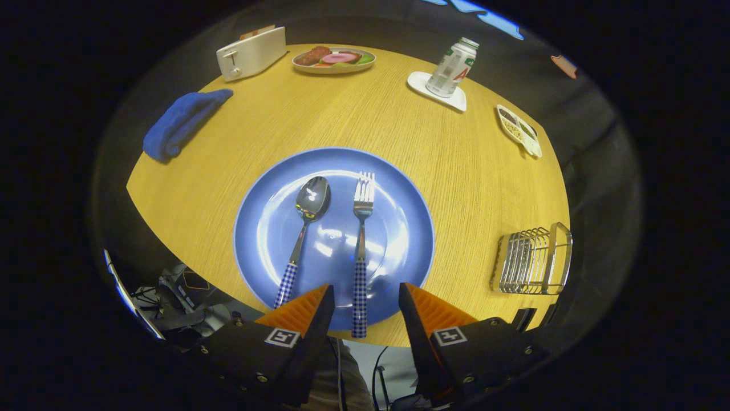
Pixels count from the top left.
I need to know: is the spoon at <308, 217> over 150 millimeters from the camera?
yes
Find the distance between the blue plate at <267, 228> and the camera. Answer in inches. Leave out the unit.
7.0
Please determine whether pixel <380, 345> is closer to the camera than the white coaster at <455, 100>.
yes
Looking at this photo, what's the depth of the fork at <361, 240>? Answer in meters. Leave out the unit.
0.189
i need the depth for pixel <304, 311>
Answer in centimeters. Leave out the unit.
9.9
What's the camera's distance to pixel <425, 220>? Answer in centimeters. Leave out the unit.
19.2
